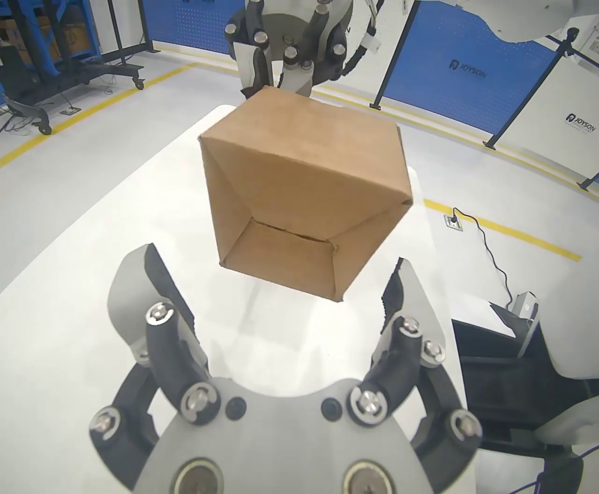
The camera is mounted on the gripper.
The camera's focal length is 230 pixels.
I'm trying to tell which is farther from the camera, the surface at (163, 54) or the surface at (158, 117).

The surface at (163, 54)

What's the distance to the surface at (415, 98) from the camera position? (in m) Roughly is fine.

2.5 metres

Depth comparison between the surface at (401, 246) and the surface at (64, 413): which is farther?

The surface at (401, 246)

